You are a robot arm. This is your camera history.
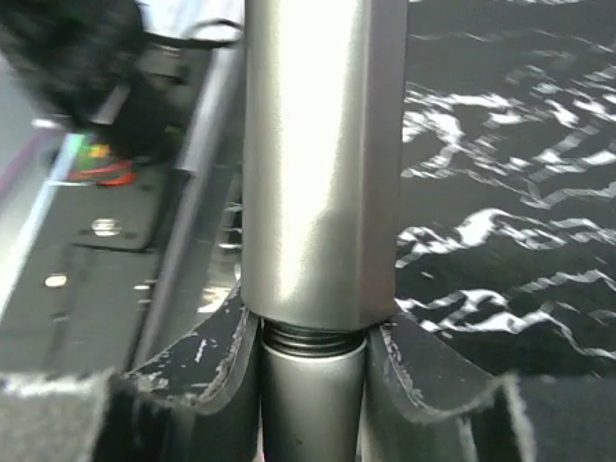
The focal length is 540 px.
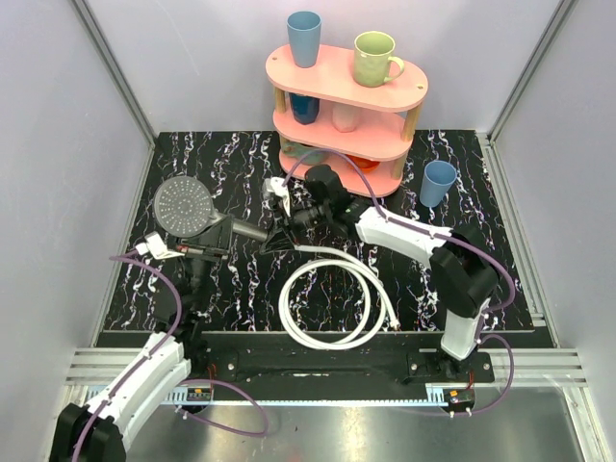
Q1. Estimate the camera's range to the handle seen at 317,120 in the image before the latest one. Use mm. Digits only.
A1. 96

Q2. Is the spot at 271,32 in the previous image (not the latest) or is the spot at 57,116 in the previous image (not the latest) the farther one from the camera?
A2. spot at 57,116 in the previous image (not the latest)

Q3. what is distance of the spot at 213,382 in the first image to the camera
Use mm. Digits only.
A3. 75

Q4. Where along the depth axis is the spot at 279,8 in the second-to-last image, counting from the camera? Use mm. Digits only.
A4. 95

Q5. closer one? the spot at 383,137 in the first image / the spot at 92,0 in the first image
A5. spot at 383,137 in the first image

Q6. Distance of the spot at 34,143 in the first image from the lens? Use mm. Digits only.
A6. 482

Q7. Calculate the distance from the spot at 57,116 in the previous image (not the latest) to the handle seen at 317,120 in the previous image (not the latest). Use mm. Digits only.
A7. 305

